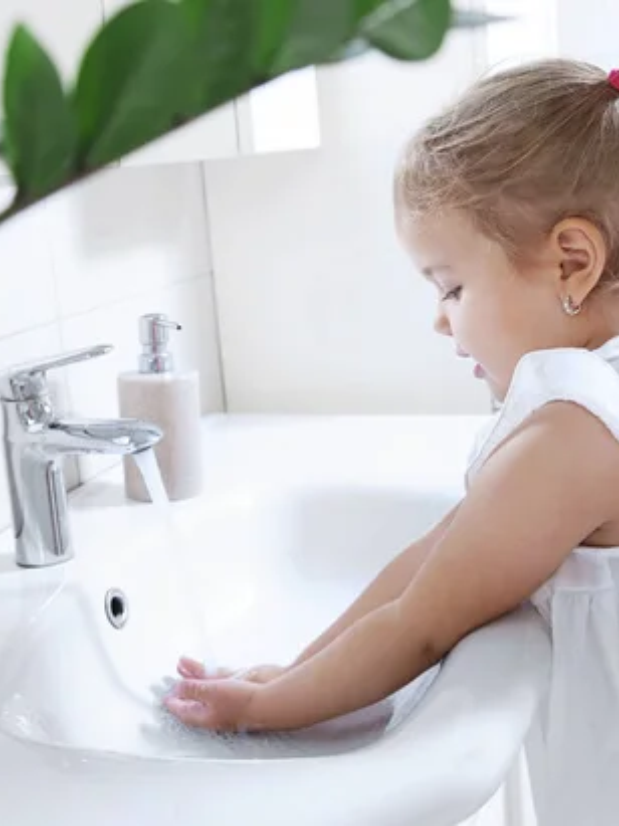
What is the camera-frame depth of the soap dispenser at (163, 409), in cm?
101.8
